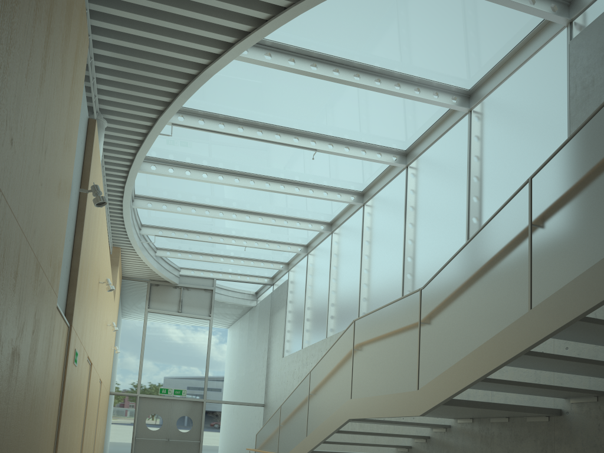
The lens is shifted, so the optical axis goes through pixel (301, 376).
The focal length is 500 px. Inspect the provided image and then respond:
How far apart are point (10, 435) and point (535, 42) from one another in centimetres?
692

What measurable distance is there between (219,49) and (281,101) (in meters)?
1.87

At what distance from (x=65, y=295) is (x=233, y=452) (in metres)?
11.7

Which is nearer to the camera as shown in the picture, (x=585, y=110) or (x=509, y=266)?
(x=509, y=266)

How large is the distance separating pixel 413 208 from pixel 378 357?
12.8 feet

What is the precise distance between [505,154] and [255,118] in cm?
372

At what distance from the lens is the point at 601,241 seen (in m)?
3.02

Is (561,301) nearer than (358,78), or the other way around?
(561,301)

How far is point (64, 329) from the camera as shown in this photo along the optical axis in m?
4.41

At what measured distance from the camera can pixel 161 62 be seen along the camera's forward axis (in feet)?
18.8

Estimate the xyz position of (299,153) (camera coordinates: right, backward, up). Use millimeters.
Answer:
(-46, -8697, 3878)

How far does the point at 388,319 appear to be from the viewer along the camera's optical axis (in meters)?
5.49

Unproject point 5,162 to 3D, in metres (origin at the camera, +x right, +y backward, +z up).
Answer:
(-1.20, -2.04, 0.87)

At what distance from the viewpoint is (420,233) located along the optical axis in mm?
8087

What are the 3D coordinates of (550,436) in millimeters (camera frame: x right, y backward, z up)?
(2562, -5177, -617)

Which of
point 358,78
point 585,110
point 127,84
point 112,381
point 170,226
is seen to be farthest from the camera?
point 112,381

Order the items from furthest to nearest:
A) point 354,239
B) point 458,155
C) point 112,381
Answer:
1. point 112,381
2. point 354,239
3. point 458,155

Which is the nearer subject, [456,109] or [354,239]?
[456,109]

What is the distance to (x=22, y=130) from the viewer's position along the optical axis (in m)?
2.25

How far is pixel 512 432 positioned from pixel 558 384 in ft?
2.66

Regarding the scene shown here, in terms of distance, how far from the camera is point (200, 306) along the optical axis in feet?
52.2

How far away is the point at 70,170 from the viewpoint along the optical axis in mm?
3661

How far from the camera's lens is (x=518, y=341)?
3.57 meters
